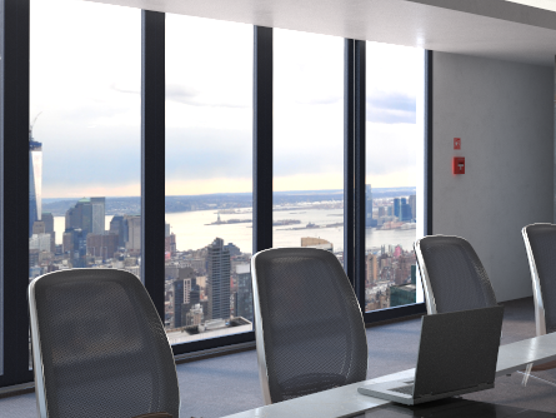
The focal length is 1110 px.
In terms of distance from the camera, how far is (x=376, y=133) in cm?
1003

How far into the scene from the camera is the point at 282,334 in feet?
13.2

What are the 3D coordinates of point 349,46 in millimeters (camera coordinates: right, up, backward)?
(631, 1437, -9781)

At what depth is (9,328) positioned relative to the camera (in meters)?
7.36

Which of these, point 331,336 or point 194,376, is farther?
point 194,376

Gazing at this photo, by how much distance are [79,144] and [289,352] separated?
406 cm

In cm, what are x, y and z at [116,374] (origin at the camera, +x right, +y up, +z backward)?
(-47, -48, -336)

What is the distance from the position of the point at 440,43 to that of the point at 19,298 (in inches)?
172

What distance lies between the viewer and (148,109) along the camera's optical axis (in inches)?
320

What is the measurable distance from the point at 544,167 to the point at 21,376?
6841mm

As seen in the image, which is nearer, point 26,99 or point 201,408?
point 201,408

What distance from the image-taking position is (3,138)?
23.9 feet

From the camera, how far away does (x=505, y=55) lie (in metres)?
10.8

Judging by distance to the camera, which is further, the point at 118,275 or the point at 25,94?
the point at 25,94

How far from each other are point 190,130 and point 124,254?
1087 millimetres

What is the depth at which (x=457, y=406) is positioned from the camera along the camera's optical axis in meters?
3.37

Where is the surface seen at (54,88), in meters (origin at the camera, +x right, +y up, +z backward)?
(-1.48, 0.81, -7.56)

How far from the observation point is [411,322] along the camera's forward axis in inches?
403

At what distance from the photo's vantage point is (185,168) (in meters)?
8.44

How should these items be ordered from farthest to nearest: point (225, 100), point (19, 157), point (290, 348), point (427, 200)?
point (427, 200) > point (225, 100) > point (19, 157) > point (290, 348)

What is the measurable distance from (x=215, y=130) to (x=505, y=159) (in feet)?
13.6

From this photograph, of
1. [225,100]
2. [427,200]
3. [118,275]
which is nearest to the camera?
[118,275]

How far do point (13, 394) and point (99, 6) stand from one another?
265cm
